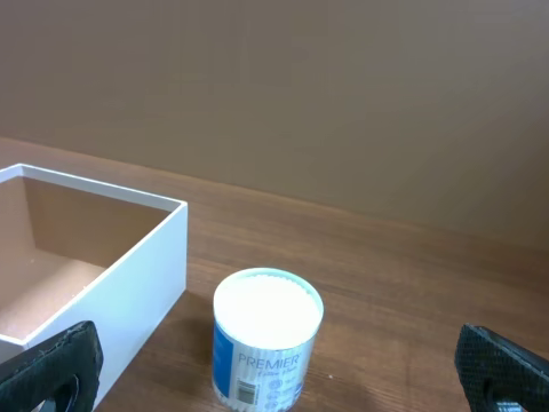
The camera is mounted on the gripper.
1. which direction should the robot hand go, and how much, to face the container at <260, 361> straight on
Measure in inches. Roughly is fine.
1 left; 5 down
